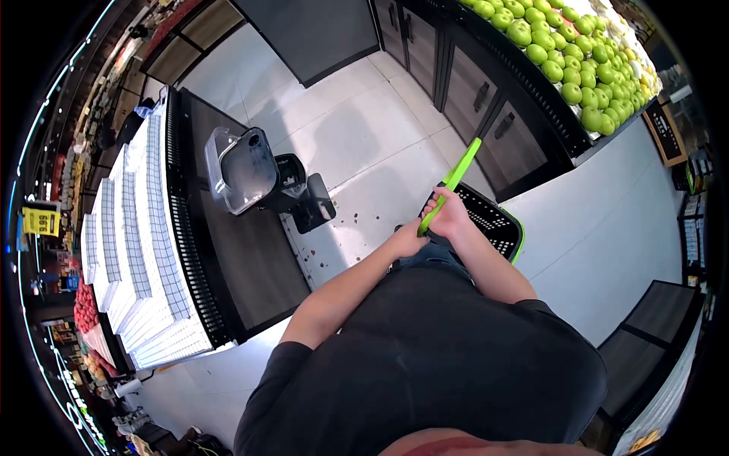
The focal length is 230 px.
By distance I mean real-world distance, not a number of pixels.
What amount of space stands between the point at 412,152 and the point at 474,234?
119.2 cm

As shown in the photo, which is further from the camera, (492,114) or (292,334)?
(492,114)

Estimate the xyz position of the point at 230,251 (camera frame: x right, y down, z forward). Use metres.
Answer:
(-0.660, 0.074, 0.988)

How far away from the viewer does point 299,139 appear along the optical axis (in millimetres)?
1709

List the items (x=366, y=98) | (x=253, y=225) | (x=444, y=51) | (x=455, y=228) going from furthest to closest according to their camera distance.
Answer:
(x=366, y=98), (x=253, y=225), (x=444, y=51), (x=455, y=228)

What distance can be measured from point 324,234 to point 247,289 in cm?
72.8

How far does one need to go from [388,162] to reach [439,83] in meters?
0.654

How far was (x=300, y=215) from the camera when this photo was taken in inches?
63.37

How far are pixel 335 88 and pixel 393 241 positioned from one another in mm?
1649

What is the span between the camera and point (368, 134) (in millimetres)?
1564

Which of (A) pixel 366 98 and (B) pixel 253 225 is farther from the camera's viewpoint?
(A) pixel 366 98

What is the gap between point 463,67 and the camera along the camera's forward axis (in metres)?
0.810

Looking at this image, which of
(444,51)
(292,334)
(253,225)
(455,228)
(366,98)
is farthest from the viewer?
(366,98)

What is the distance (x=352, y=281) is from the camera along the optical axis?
44.8 centimetres

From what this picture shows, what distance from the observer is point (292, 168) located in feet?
3.638

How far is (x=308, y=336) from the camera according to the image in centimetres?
32.3

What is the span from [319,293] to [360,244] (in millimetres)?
1130

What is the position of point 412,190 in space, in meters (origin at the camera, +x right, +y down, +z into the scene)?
(0.299, -0.294, 1.477)

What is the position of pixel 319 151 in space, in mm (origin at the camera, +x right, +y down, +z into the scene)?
(-351, -635, 1653)

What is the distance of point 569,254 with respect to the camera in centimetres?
171.6

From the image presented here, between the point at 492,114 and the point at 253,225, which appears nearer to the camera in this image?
the point at 492,114

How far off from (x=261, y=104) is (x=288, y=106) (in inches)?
12.73

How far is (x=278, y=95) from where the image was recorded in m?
1.697
